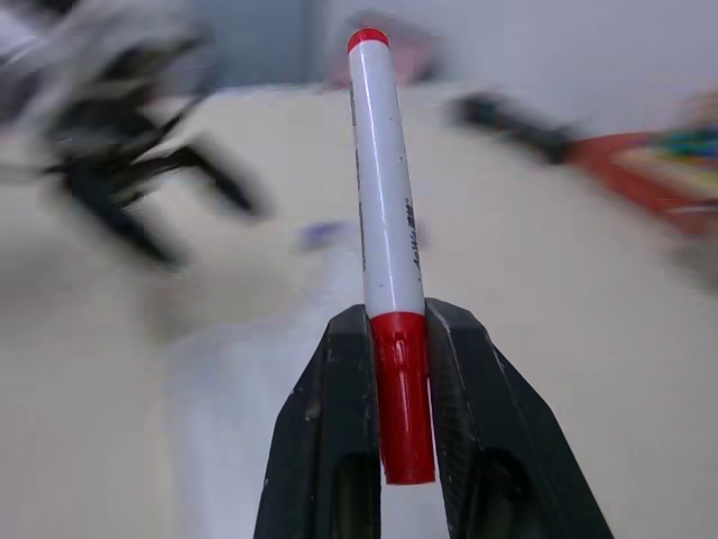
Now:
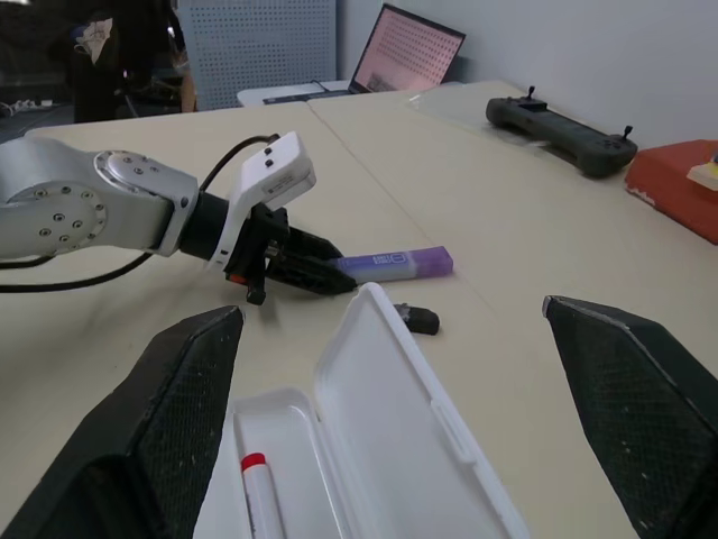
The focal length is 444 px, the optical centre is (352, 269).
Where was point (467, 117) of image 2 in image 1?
[438, 108]
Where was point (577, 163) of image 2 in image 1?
[535, 150]
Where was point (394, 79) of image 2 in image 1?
hidden
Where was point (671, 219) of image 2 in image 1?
[617, 197]
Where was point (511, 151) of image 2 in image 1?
[477, 137]
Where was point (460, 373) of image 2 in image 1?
hidden
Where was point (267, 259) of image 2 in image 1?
moved
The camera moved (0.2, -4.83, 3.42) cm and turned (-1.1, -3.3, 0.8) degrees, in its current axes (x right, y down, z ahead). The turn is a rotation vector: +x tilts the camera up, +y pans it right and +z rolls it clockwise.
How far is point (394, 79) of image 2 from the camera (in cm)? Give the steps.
Same point in image 1: hidden, so can't triangulate
Depth ≈ 107.7 cm
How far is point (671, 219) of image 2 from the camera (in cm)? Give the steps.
Same point in image 1: (617, 197)
Lens distortion: small
Corrected for the turn = (617, 197) rotated by (1.1, 3.3, -0.8) degrees = (653, 181)
Parallax in y = 181 − 219 = -38 px
Pixels from centre = 181 − 269 = -88 px
Depth = (focal length × move down − pixels from centre × move ahead) ÷ parallax = (444 × (-4.83) − (-88) × 3.42) ÷ (-38) = (-2144.52 − (-300.96)) ÷ (-38) = -1843.56 ÷ (-38) = 48.5 cm
